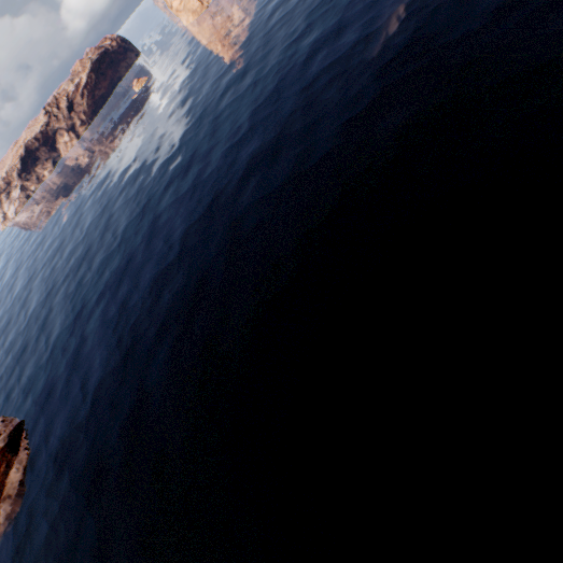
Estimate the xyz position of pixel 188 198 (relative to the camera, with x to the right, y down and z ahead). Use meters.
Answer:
(-12.99, -11.69, 47.81)

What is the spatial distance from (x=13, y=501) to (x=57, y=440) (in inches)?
309

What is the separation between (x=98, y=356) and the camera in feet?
139

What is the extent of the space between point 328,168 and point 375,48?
1638 centimetres

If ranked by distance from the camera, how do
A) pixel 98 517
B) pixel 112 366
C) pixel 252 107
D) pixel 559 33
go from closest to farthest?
pixel 559 33 → pixel 98 517 → pixel 112 366 → pixel 252 107

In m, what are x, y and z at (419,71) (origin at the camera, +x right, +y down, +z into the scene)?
(12.45, -19.03, 30.48)

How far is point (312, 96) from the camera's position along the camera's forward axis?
40.1m

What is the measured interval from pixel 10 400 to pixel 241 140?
2054 inches

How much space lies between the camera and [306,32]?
49951mm

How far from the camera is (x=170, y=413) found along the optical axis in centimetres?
2977

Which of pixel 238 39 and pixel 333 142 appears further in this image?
pixel 238 39

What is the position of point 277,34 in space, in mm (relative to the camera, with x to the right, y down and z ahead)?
(-763, -42015, 57043)

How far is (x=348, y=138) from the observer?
32269mm

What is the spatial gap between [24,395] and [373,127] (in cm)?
5847

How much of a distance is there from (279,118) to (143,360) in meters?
32.5

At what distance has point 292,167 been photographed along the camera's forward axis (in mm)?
35760

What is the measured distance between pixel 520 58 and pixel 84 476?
5040cm

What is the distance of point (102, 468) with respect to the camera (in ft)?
105

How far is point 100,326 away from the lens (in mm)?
45862

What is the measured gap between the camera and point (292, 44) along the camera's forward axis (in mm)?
51080

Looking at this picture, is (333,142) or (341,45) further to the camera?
(341,45)

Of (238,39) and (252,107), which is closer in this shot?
(252,107)

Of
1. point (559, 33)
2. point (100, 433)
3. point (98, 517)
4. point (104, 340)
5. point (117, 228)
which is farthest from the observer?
point (117, 228)
